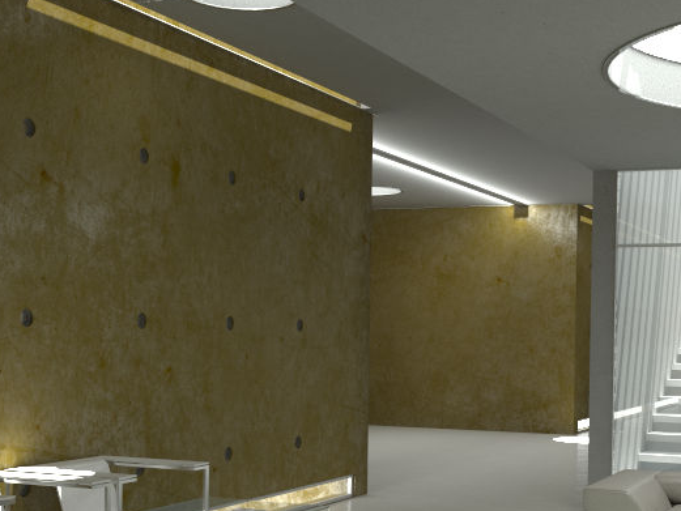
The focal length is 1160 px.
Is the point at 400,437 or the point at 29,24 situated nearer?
the point at 29,24

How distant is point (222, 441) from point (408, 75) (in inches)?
118

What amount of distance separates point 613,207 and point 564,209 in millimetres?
7573

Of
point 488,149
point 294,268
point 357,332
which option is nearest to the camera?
point 294,268

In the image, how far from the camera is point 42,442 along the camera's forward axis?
6349 mm

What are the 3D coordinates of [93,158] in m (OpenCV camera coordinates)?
(-1.39, -0.54, 6.81)

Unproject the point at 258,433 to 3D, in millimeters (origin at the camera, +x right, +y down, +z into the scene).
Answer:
(-592, 1281, 8359)

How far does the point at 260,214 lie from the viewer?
846 cm

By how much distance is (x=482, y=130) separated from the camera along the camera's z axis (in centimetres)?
1080

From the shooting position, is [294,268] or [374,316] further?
[374,316]

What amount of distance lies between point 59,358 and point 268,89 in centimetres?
293

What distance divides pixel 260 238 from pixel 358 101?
1815 millimetres

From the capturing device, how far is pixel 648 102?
21.0 feet

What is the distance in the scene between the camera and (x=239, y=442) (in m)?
8.14

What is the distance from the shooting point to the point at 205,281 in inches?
307

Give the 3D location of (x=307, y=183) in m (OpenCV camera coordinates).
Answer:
(-0.25, -0.55, 9.11)

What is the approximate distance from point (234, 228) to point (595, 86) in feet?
9.91

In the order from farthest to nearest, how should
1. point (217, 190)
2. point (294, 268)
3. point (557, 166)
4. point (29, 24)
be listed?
point (557, 166) > point (294, 268) > point (217, 190) > point (29, 24)

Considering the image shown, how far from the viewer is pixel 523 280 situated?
54.6 ft

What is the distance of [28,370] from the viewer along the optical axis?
6.27 meters

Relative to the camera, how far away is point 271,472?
8.52 m

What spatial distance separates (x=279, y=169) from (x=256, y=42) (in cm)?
116

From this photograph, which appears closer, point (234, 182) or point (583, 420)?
point (234, 182)
